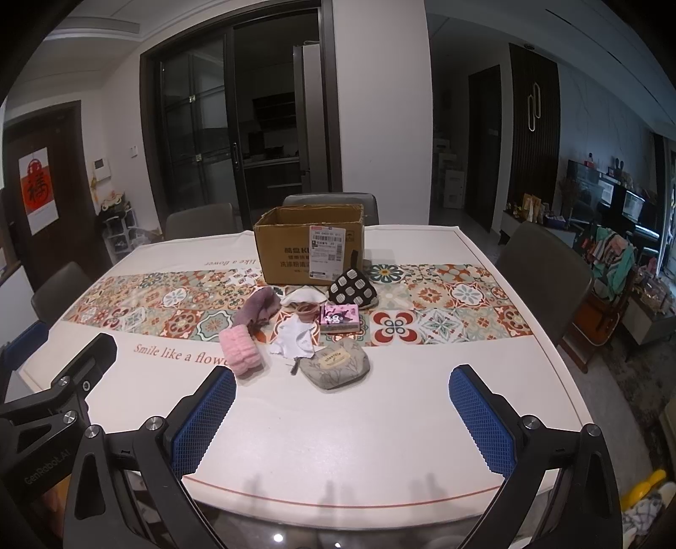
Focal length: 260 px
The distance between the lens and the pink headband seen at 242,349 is 38 centimetres.
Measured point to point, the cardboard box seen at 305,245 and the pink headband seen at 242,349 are 26 centimetres apart.
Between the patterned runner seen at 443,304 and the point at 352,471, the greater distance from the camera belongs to the patterned runner seen at 443,304.
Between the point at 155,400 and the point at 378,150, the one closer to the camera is the point at 155,400.
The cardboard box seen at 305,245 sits 54 centimetres from the camera.
